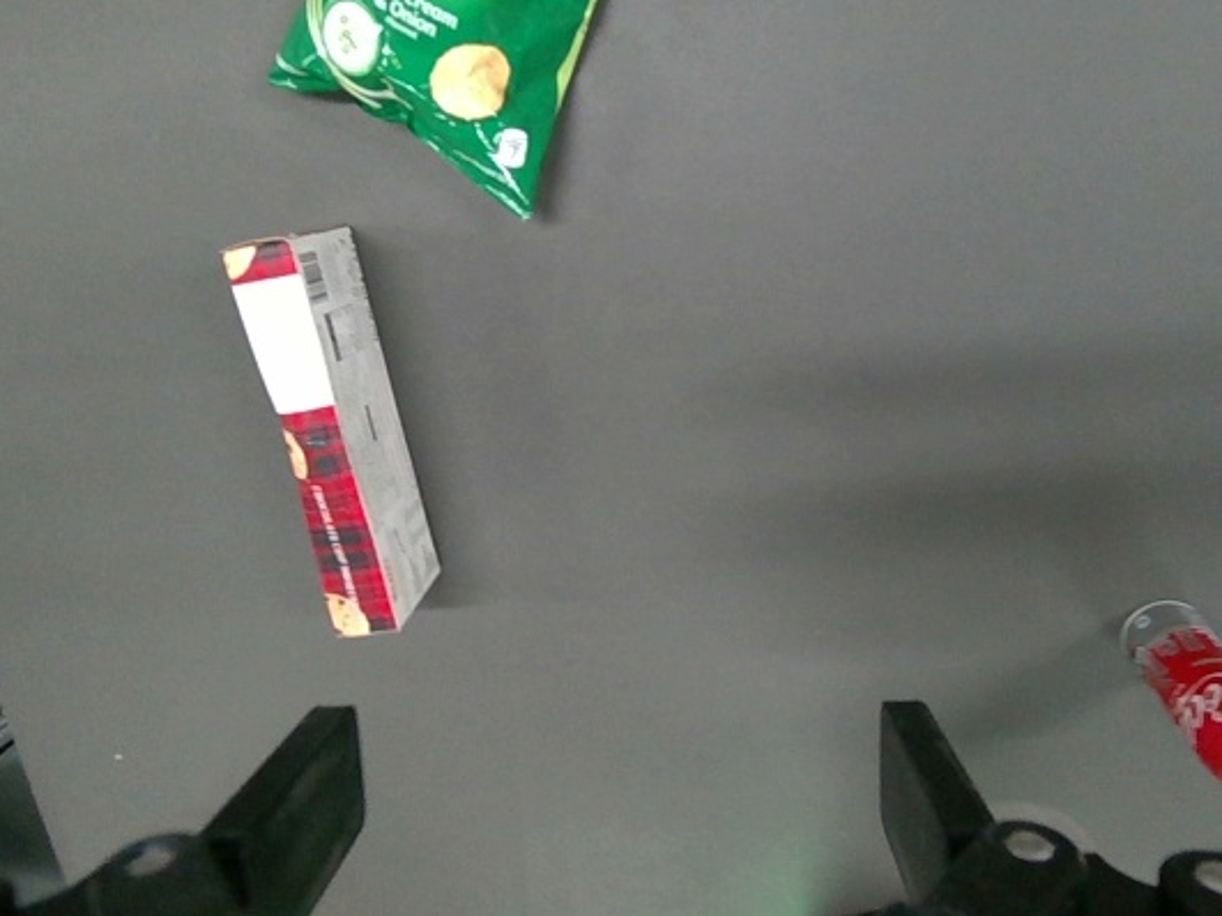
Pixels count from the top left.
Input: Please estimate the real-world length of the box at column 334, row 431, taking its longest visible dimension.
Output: Probably 23.5cm.
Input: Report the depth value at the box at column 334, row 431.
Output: Depth: 50.1cm.
